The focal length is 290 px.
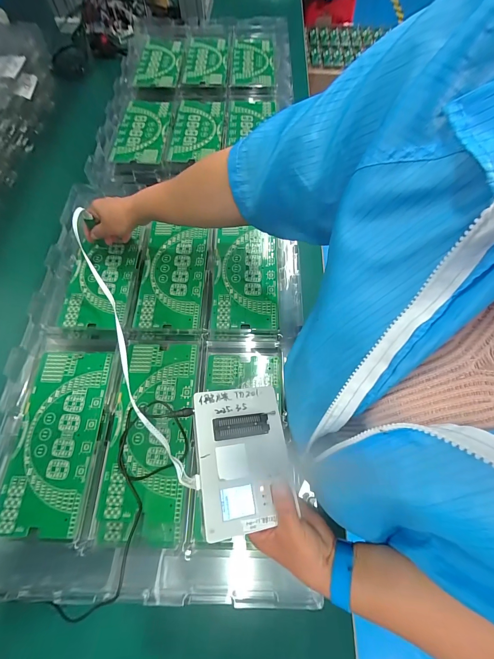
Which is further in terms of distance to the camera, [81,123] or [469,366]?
[81,123]

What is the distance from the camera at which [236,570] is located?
35.3 cm

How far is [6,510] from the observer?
37.2 centimetres

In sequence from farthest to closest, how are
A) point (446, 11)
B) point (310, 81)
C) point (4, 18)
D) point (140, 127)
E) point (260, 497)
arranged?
point (310, 81)
point (4, 18)
point (140, 127)
point (260, 497)
point (446, 11)

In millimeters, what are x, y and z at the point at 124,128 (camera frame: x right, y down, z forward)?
(-276, -454, 651)

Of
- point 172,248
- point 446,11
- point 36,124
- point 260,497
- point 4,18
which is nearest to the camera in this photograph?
point 446,11

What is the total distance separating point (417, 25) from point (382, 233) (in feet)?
0.403

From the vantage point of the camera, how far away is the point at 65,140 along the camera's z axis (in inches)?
33.85

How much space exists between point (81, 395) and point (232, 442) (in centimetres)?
24.8

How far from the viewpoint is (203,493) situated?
0.306 meters

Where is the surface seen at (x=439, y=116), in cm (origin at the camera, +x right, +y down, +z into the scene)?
(11.2, -12.4, 16.8)

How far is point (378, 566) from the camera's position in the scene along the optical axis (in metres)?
0.292

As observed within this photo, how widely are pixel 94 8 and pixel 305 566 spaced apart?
1431mm

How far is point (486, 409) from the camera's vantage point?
16.3 cm

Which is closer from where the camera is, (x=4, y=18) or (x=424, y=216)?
(x=424, y=216)

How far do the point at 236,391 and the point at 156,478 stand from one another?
0.540ft

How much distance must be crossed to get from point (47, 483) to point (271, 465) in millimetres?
301

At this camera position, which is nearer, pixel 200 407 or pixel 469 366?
pixel 469 366

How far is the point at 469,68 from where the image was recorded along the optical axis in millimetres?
156

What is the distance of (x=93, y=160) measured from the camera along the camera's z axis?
61.4 cm

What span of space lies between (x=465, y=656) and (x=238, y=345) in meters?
0.393

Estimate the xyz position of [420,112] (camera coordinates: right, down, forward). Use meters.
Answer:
(0.104, -0.131, 0.174)

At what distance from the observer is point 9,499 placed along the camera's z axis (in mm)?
378
